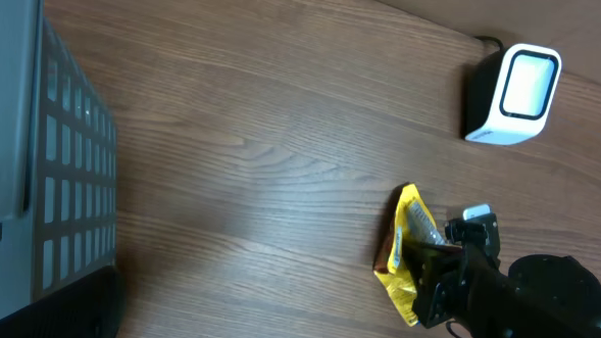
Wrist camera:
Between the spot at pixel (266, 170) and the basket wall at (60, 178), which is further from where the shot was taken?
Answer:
the spot at pixel (266, 170)
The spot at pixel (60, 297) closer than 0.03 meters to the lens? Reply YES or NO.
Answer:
NO
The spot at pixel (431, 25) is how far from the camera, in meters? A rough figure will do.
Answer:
around 0.51 meters
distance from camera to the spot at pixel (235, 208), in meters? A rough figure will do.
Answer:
around 0.42 meters
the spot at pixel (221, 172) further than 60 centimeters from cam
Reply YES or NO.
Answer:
NO
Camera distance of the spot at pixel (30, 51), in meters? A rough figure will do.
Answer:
around 0.14 meters
